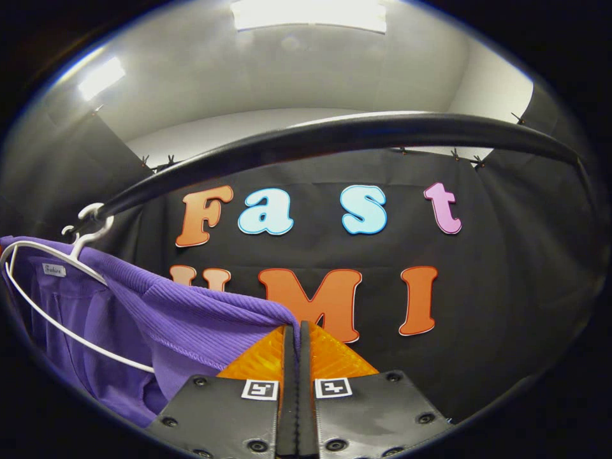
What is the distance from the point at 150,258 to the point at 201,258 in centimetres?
31.9

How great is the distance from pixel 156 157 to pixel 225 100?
134.2 centimetres

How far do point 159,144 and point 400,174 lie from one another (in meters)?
3.257

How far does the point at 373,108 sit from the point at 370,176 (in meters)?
2.120

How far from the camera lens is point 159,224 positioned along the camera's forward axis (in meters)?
0.846

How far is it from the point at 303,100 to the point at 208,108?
53.14 inches

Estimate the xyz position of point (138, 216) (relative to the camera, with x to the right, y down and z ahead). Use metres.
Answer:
(-0.910, -0.089, 0.834)

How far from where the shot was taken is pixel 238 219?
835 mm

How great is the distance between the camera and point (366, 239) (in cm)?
75.5

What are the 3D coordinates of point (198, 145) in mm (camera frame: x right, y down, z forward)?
(-1376, -1266, 2188)

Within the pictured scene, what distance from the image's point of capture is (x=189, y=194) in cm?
93.1

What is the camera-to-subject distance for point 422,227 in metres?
0.770

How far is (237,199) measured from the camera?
0.892 meters

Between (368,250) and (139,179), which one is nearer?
(368,250)

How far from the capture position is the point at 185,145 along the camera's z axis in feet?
7.265

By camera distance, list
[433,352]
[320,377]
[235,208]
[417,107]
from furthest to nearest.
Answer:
[417,107] > [235,208] > [433,352] > [320,377]

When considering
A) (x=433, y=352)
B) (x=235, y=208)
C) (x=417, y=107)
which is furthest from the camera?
(x=417, y=107)

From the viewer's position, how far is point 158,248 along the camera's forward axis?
0.794 metres

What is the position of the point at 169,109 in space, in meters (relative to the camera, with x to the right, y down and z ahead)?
(-1.954, -2.035, 1.992)

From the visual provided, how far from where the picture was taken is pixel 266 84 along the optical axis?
1.883 m

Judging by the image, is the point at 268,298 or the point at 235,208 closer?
the point at 268,298

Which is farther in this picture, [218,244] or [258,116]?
[258,116]

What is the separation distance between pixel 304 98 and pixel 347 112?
0.618m
